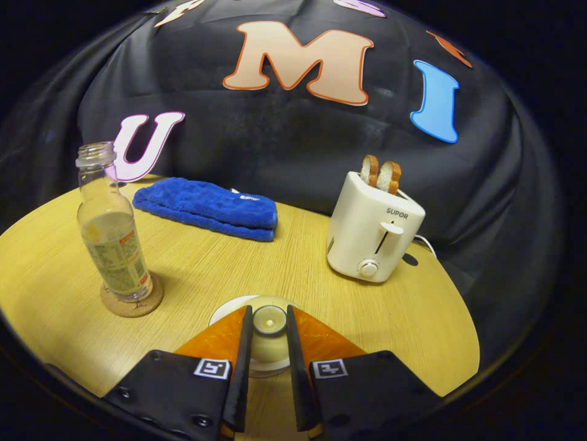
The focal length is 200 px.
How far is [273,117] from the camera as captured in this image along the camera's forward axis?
1.504 feet

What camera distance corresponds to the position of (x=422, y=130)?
1.327 ft

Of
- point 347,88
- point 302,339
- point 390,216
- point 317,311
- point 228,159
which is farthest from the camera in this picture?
point 228,159

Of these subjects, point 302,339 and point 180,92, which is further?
point 180,92

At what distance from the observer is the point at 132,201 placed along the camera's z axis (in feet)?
1.153

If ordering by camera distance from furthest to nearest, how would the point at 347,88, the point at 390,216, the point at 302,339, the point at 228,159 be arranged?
the point at 228,159
the point at 347,88
the point at 390,216
the point at 302,339

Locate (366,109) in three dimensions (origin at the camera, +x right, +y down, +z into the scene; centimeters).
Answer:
(20.1, -32.8, 41.4)

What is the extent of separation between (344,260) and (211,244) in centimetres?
23.1

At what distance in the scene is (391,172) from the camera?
0.347 metres

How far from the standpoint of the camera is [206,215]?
0.366 metres

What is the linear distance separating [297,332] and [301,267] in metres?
0.220

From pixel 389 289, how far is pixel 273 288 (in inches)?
8.36

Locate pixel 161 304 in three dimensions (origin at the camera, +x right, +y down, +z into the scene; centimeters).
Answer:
(-16.0, 11.8, 17.9)

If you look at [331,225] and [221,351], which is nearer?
[221,351]

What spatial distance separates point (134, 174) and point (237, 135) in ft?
1.193

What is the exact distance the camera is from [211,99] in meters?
0.424

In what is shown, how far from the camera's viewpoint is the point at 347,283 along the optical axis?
30.7 centimetres

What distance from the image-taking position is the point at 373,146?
464 mm

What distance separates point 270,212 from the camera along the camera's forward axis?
15.09 inches

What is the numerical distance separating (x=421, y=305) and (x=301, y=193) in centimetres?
44.5

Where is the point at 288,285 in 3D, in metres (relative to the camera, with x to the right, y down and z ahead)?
(-0.005, 0.108, 0.276)

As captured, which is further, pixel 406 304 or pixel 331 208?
pixel 331 208

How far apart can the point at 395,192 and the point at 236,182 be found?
1.447ft
